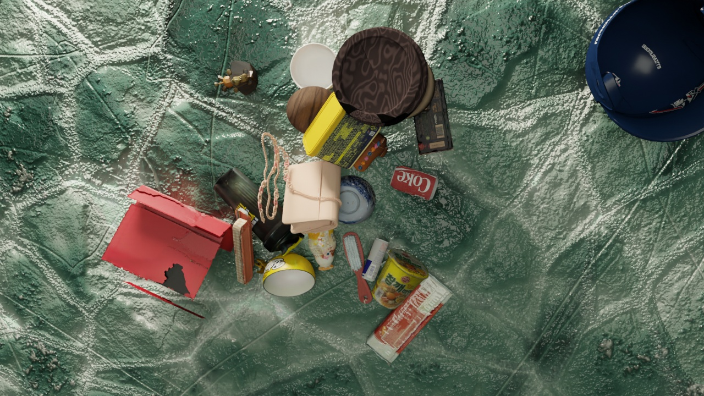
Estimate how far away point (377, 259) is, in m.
1.106
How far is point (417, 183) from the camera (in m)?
1.062
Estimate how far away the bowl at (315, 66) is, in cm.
108.1
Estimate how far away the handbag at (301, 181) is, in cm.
102.3
